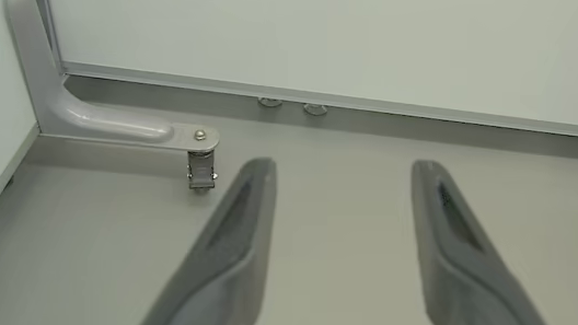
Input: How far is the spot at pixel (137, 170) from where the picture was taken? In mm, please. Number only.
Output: 733
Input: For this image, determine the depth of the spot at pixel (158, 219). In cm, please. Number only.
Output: 67.6
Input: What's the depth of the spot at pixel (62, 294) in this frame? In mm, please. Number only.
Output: 592
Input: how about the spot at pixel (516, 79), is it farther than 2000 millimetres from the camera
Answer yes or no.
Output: no
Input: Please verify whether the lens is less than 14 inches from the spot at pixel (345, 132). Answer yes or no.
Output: no
